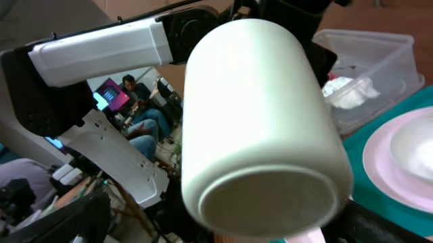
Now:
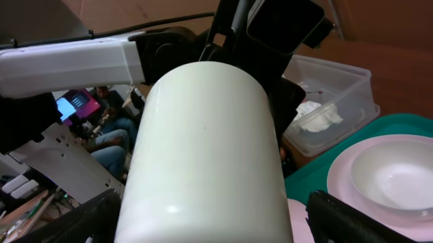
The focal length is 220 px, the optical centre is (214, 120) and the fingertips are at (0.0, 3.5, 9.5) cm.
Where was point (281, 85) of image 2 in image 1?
[311, 48]
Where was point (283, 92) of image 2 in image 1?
[312, 57]
